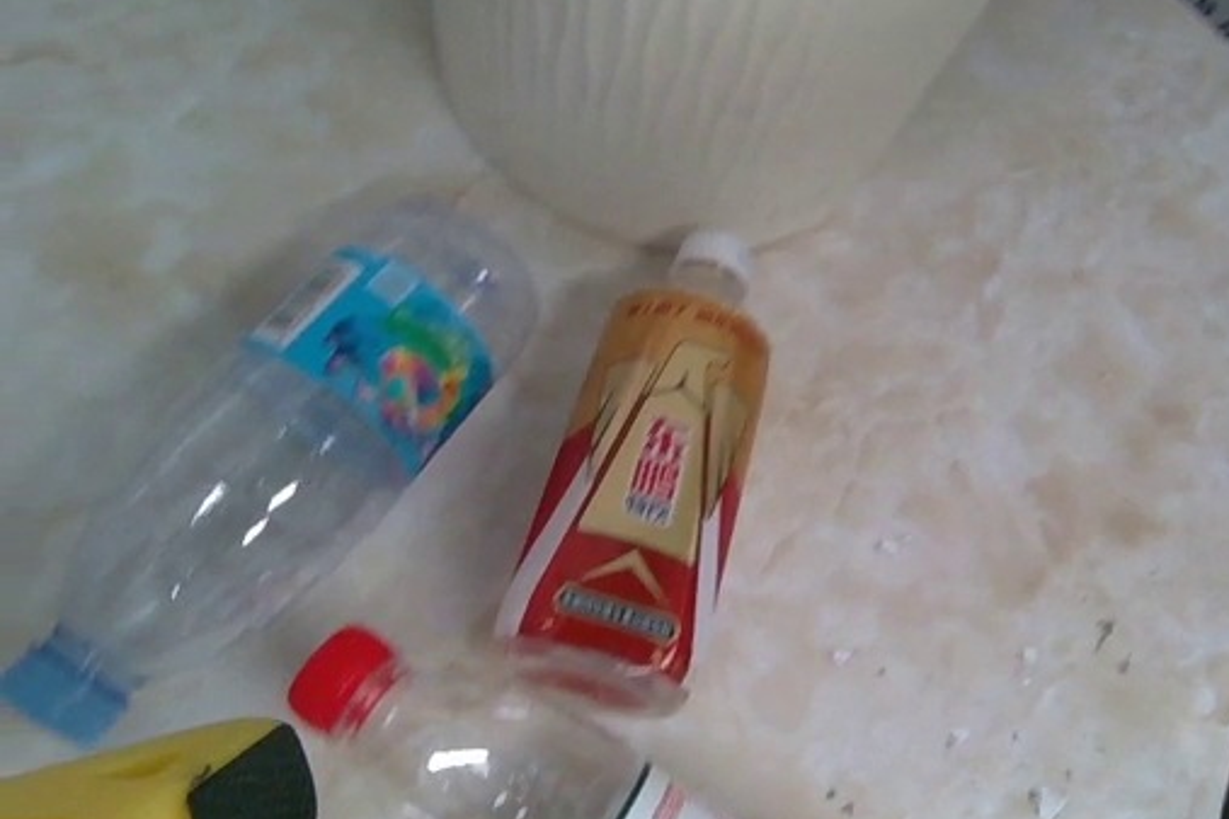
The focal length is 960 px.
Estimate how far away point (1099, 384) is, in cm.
46.0
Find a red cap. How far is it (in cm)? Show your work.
Location: (347, 674)
Edges: (311, 654), (374, 704)
Size in pixels = √((374 - 311)² + (704 - 654)²) = 80 px
Physical size ≈ 2.3 cm
Distance from the camera = focal length × physical size / size in pixels = 960 × 2.3 / 80 = 27.6 cm
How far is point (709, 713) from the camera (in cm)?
34.4
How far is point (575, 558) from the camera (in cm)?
28.9
